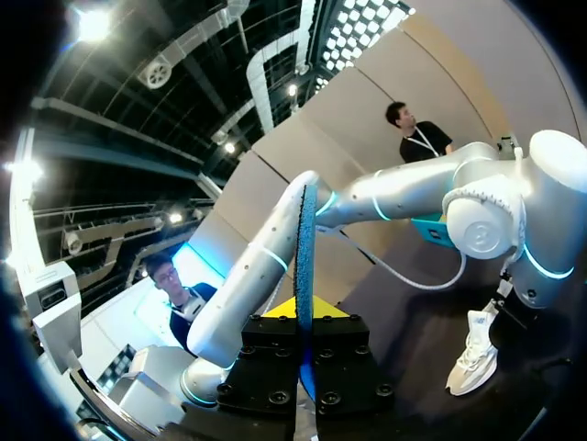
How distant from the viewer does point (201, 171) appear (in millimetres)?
5877

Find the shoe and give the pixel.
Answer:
(474,353)

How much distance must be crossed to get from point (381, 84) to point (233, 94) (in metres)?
5.059

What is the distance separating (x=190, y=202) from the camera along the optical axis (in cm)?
597.8

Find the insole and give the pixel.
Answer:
(304, 249)

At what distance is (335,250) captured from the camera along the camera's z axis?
5.944ft

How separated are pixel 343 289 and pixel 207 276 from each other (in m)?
1.404

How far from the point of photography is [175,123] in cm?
392.2

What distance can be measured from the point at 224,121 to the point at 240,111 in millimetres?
635

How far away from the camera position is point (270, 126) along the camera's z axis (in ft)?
19.255

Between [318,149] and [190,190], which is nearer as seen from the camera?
[318,149]

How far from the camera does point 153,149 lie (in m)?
3.908

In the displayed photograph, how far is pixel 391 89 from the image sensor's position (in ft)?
4.902

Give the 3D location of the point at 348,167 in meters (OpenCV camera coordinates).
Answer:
(0.406, -0.572, 1.812)

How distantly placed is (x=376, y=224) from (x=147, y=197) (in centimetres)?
624.5

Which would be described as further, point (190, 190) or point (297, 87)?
point (190, 190)

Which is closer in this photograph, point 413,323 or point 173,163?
point 413,323

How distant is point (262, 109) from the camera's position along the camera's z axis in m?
5.109

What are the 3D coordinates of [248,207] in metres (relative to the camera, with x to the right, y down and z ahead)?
(-0.556, -0.178, 1.771)
